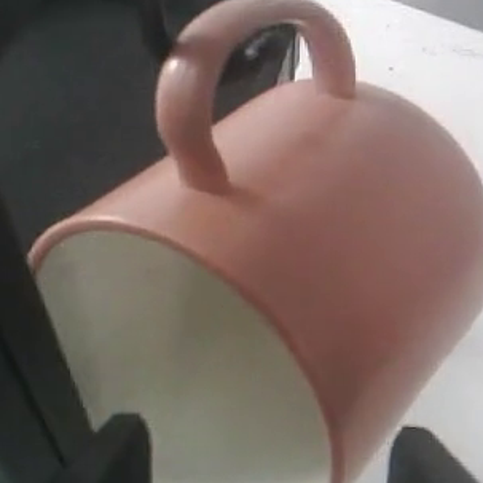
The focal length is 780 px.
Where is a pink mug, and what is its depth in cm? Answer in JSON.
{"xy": [324, 259], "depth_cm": 15.7}
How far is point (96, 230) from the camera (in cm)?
15.9
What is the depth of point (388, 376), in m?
0.166
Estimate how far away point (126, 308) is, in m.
0.175
